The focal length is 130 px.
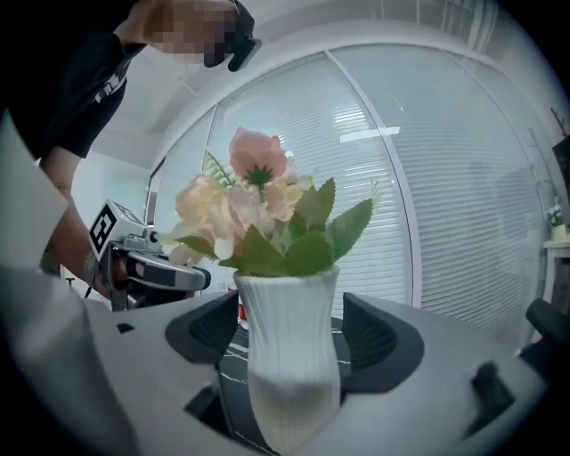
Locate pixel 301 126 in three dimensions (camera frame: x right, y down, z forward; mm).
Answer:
(79, -503, 584)

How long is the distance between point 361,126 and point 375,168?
0.720 ft

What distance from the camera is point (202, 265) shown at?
760mm

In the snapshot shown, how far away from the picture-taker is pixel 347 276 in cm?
45.5

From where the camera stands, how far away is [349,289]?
0.448 meters

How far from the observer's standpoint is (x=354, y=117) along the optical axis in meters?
0.471

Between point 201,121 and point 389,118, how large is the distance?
161.3 cm

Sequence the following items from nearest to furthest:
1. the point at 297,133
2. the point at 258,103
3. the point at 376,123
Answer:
the point at 376,123 → the point at 297,133 → the point at 258,103

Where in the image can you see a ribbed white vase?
(289, 348)

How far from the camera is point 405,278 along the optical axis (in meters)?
0.361

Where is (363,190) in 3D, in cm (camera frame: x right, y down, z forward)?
(29.0, -13.6, 45.0)

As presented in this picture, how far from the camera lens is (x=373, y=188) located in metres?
0.435

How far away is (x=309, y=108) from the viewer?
0.578m

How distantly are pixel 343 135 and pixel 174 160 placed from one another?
1.749 metres

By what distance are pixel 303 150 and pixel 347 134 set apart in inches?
8.28

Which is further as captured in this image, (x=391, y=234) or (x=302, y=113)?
(x=302, y=113)

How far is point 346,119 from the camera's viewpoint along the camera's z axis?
48.9 cm

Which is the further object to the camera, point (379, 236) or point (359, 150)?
point (359, 150)
